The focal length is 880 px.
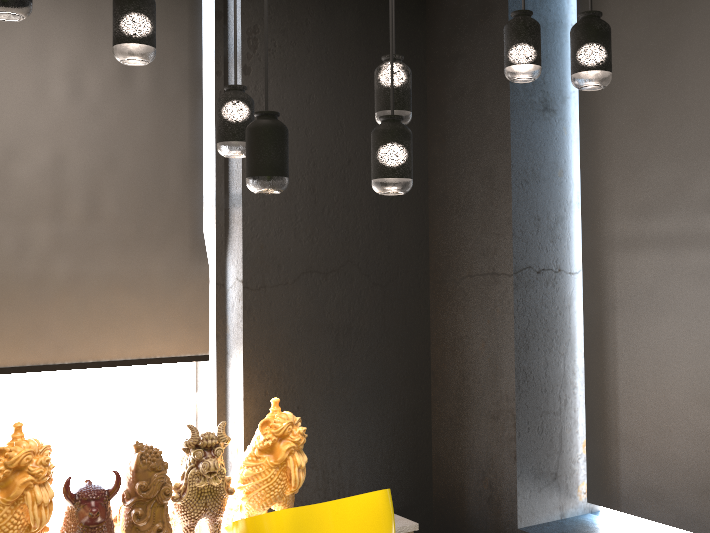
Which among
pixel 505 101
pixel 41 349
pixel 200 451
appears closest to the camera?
pixel 200 451

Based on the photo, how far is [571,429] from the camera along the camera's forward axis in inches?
175

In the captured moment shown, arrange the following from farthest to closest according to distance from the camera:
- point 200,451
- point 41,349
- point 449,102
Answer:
1. point 449,102
2. point 41,349
3. point 200,451

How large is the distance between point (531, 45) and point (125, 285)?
226 centimetres

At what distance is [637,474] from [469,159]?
173cm

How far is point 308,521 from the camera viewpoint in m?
3.25

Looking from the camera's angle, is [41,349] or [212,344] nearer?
[41,349]

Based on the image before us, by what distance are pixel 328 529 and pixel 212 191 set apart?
1875 millimetres

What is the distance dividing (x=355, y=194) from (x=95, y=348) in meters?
1.49

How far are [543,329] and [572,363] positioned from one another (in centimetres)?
26

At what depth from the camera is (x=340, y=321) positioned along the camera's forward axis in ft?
14.9

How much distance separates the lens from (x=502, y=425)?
14.2 feet

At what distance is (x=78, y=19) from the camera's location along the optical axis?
4087 mm

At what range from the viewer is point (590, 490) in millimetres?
4413

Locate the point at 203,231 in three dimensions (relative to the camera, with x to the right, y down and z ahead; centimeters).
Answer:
(-76, -18, 444)

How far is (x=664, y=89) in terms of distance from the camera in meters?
3.99

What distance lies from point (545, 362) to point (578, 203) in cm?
83

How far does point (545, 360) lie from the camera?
4.35 meters

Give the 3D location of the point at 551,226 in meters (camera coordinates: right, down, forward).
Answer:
(0.98, -0.20, 4.38)

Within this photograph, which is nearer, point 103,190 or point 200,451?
point 200,451

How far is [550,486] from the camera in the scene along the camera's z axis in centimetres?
435

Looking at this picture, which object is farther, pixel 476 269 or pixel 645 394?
pixel 476 269

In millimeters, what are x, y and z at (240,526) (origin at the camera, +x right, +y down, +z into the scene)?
(-405, 921, 3174)
